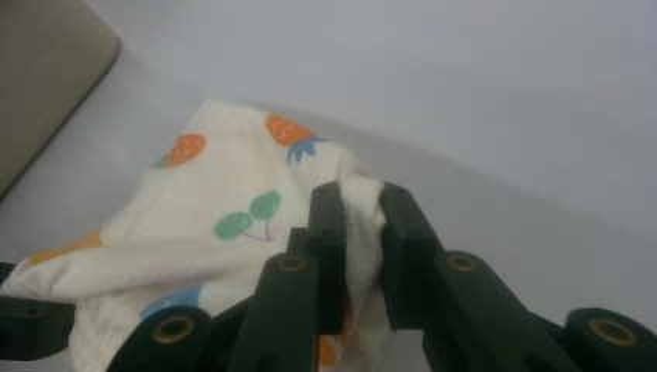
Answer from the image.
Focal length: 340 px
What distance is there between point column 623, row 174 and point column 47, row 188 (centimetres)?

33 centimetres

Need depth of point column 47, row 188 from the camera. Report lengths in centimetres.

24 centimetres

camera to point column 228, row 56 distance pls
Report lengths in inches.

9 inches

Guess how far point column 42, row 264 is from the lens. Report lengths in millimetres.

109 millimetres

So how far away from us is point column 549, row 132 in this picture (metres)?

0.14 metres

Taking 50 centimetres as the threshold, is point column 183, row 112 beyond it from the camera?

No

